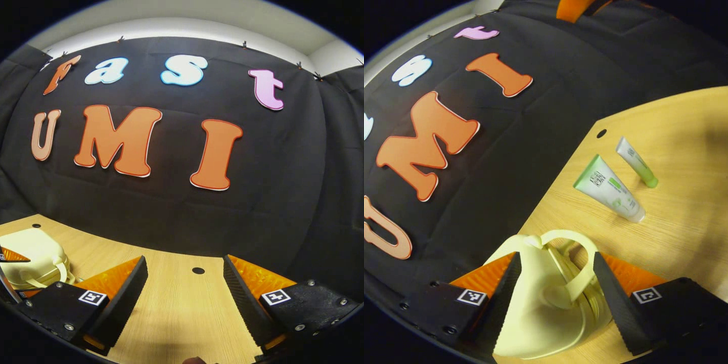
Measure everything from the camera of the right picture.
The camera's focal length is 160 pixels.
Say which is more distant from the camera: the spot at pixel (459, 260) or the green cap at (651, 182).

the spot at pixel (459, 260)

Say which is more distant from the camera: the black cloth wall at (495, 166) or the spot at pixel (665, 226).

the black cloth wall at (495, 166)

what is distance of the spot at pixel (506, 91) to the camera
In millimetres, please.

562 mm

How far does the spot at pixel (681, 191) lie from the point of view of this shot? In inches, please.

7.8 in

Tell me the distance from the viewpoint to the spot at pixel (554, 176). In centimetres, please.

71.6 cm

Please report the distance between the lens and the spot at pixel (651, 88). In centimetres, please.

43.9 cm

